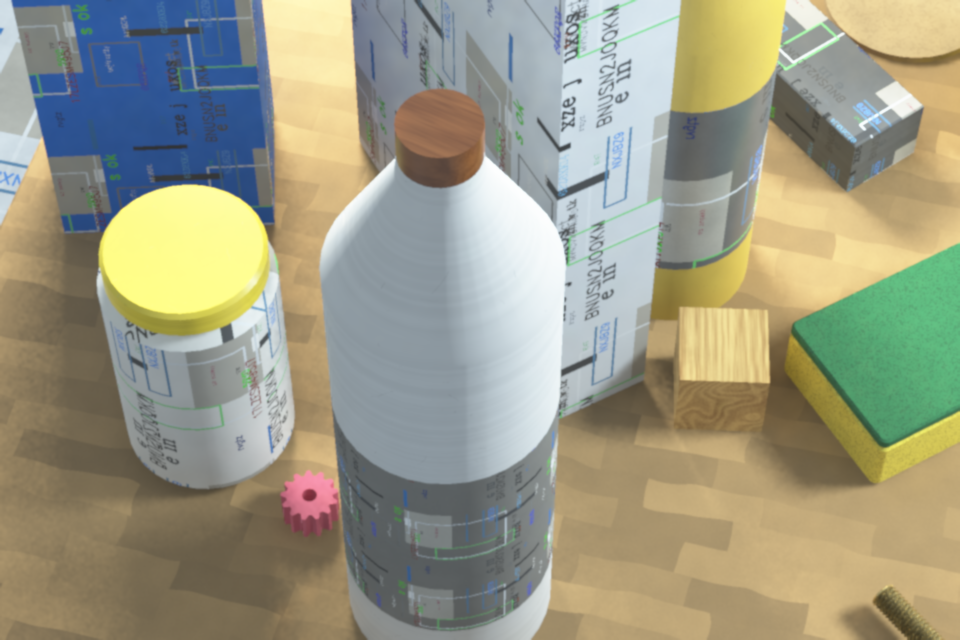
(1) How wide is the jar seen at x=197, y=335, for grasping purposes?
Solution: 2.9 inches.
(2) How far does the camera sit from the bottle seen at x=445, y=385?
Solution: 33.4 inches.
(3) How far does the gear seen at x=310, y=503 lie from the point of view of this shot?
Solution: 41.8 inches.
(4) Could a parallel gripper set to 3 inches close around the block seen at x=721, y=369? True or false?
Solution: True.
